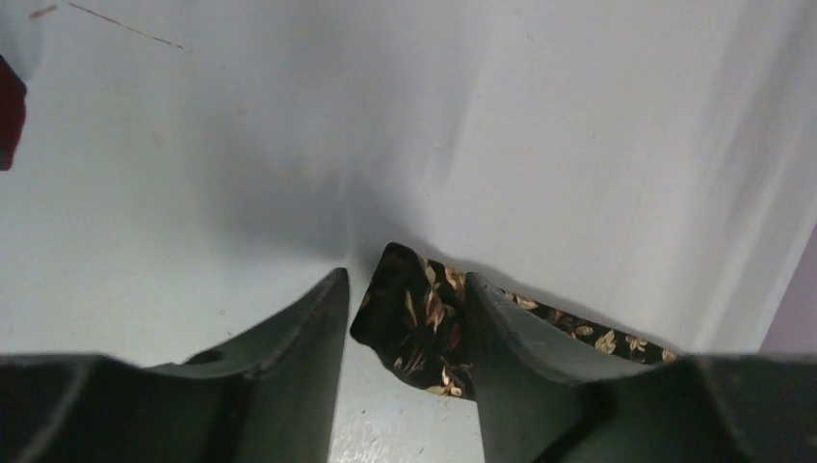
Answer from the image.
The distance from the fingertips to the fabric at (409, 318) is 1.3cm.
